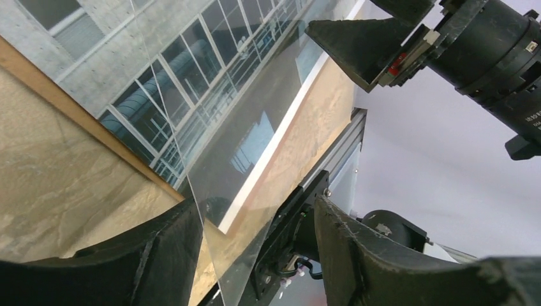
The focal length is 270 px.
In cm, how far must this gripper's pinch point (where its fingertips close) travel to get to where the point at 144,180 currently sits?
6.5

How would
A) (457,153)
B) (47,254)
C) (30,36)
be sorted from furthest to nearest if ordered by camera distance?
(457,153) → (47,254) → (30,36)

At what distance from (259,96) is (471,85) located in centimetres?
15.6

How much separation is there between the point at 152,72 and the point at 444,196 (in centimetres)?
59.0

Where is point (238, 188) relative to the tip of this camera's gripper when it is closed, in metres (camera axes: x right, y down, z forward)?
(-0.022, 0.003, 0.078)

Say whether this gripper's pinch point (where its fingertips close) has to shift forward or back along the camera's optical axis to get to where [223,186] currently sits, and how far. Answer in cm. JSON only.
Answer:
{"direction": "forward", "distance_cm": 6.0}

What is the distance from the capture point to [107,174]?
13.2 centimetres

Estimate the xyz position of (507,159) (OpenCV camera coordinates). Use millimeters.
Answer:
(390, 6, 454)

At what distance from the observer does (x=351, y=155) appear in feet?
1.796

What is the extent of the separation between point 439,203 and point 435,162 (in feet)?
0.313

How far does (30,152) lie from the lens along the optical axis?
0.104m

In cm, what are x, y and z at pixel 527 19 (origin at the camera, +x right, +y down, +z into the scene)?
(16.5, -8.9, 17.8)

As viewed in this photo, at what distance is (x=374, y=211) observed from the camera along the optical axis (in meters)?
0.331

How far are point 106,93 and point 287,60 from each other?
0.161 meters

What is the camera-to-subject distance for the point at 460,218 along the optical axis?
55.0 cm

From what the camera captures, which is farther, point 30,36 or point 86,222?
point 86,222

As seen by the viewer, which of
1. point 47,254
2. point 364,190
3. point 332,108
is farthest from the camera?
point 364,190

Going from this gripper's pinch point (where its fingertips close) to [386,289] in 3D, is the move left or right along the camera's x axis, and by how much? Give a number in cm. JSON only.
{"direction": "right", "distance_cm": 3.2}

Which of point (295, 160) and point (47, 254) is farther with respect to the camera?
point (295, 160)

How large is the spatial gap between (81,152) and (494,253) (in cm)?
70.5

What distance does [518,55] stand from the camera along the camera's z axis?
174mm

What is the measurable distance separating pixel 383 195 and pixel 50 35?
0.644 meters

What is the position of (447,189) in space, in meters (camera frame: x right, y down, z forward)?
(0.342, 0.067, 0.538)

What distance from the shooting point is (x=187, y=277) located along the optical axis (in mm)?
117

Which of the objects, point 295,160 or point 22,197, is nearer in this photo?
point 22,197

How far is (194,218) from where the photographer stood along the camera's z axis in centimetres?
12.8

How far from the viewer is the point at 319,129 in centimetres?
36.5
